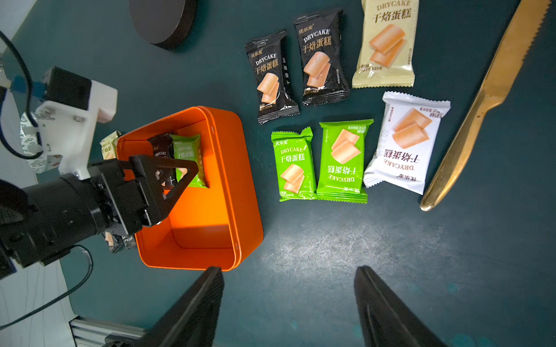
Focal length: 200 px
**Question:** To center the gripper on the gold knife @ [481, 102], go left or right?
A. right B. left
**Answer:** A

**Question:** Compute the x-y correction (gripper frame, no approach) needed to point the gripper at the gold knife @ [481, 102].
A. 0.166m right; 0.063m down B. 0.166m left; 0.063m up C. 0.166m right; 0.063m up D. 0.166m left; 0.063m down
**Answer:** C

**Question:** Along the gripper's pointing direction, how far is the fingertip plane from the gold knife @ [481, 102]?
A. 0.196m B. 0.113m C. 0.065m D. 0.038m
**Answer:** B

